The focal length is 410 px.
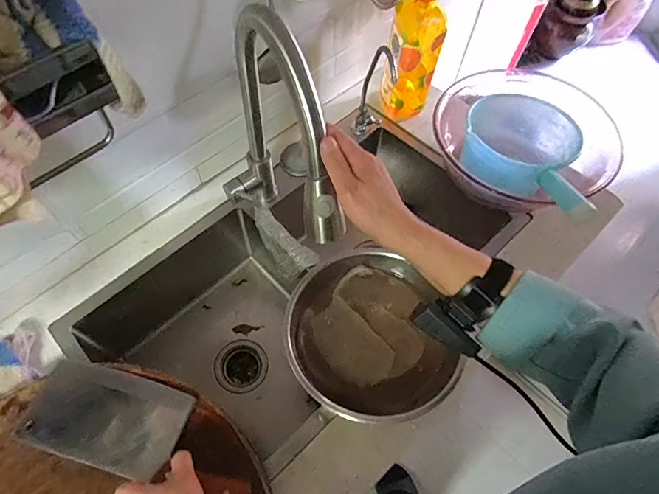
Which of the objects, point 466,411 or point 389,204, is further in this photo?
point 466,411

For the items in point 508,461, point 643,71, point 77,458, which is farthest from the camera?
point 643,71

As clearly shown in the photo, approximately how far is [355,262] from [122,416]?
0.399m

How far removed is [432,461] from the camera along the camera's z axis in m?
1.235

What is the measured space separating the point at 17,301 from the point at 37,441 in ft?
0.903

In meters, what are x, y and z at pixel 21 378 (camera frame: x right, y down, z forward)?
(-0.472, 0.201, 0.584)

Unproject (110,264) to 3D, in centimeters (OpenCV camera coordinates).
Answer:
(-39.6, 3.2, 71.0)

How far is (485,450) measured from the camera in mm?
1248

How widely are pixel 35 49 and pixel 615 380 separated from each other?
562mm

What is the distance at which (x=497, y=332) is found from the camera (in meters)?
0.403

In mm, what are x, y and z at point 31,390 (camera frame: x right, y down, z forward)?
(-412, 198, 529)

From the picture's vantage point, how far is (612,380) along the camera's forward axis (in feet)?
1.125

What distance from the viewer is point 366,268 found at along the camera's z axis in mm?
669

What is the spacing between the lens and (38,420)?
50.5cm

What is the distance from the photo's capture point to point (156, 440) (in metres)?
0.491

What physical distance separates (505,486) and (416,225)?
44.63 inches

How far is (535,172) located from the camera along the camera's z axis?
2.219 feet

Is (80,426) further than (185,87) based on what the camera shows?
No

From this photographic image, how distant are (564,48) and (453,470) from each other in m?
1.471

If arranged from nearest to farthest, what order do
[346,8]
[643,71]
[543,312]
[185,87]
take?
[543,312], [185,87], [346,8], [643,71]

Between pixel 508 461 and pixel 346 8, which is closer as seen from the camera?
pixel 346 8

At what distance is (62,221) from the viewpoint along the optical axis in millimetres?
616

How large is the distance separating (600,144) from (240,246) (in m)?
0.701
